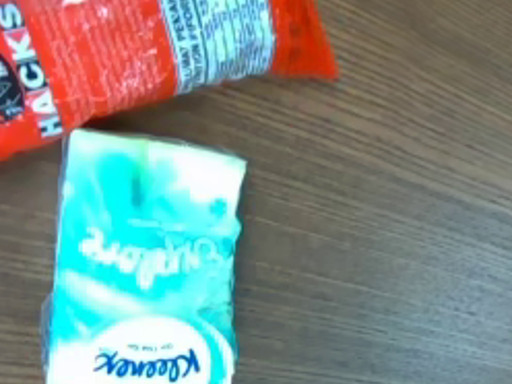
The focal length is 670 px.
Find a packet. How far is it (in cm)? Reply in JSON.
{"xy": [137, 314], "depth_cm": 18.7}
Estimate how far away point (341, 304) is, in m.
0.256
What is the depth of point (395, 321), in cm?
26.9
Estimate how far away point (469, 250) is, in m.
0.282
